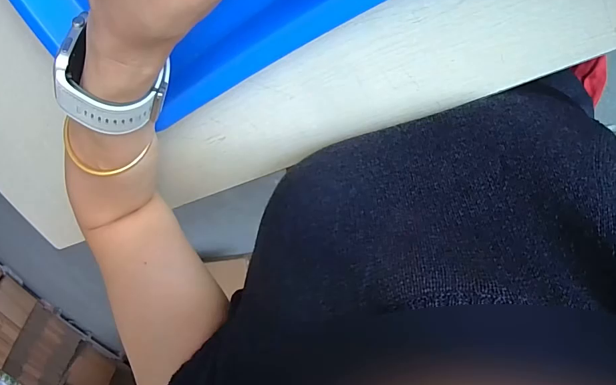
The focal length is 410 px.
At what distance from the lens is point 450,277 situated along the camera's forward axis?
166 mm

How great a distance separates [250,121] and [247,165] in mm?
46

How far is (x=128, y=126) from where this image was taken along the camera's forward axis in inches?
7.93

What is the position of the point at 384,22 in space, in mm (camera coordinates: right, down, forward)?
(42, -94, 211)

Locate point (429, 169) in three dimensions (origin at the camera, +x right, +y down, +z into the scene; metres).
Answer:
(0.064, -0.012, 0.210)

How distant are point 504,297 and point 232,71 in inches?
6.95

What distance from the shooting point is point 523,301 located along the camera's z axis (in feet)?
0.485

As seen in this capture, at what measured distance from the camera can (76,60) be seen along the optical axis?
0.591 feet

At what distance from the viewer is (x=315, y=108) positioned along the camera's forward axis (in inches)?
10.53

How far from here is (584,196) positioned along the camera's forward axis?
0.501 feet

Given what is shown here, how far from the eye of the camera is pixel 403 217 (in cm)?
20.2

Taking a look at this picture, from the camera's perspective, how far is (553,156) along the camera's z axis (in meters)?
0.171

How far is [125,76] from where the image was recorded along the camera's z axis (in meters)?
0.168

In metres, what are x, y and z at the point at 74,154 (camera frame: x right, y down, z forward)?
(-0.153, -0.021, 0.235)
